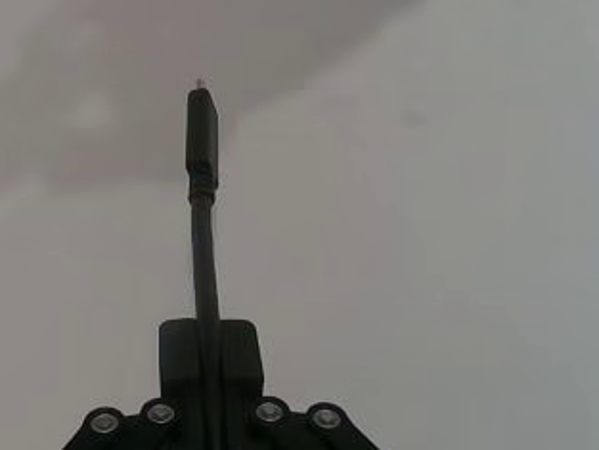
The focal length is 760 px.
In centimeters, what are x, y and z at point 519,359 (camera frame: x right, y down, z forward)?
(6.8, 4.2, 24.7)

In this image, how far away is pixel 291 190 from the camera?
27.5 cm

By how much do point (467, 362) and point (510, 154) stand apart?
71 mm

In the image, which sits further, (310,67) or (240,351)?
(310,67)

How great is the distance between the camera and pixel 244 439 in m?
0.145

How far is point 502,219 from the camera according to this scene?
0.261 metres

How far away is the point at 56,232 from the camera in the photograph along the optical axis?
282 millimetres

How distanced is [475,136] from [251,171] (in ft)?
0.256

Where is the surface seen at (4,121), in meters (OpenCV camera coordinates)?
(-0.123, -0.043, 0.301)

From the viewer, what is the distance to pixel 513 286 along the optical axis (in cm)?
25.4

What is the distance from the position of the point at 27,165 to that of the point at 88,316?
0.229 ft

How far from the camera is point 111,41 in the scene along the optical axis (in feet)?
0.994

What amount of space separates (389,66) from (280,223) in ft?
0.228

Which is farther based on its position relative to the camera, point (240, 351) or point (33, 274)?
point (33, 274)

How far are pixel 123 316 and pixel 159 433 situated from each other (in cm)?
13.5

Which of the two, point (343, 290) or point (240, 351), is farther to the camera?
point (343, 290)

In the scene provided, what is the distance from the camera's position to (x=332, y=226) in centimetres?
26.9

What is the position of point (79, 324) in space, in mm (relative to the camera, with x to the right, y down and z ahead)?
(-81, 37, 271)

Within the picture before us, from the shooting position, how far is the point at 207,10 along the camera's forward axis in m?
0.300

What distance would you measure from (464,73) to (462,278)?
2.87 inches

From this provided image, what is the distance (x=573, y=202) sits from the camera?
25.9 cm
